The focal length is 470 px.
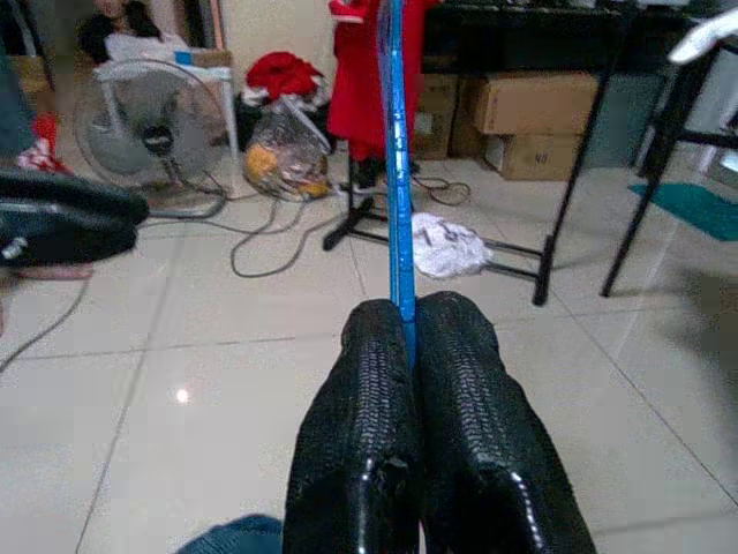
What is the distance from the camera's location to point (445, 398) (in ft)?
0.218

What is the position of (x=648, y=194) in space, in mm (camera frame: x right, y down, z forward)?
(653, -180, 1079)

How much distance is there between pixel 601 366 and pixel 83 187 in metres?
1.077

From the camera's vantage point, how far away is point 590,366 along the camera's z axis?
102.6 centimetres

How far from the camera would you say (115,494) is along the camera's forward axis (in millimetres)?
817

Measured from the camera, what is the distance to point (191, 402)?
0.949m

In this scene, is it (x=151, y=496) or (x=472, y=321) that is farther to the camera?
(x=151, y=496)

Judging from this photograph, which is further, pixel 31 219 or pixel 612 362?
pixel 612 362

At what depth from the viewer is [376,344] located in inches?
2.80

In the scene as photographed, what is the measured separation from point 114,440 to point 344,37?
108.4 cm

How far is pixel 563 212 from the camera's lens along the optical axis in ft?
4.045

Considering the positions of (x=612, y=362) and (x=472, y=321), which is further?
(x=612, y=362)

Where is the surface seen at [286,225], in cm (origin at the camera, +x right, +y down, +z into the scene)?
(-27.0, -15.1, 153.0)

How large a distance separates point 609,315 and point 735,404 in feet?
1.008

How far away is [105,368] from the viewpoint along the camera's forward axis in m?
1.027

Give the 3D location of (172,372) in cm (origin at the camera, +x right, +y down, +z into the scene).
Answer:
(-42.9, 21.9, 101.5)

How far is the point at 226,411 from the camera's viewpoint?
930mm

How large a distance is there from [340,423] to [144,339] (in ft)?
3.853

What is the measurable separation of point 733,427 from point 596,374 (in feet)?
0.828

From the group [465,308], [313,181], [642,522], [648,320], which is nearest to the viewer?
[465,308]

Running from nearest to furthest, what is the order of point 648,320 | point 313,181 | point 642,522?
point 642,522 → point 648,320 → point 313,181

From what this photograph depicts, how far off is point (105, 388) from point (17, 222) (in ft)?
3.135

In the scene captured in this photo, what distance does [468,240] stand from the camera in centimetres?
137.9
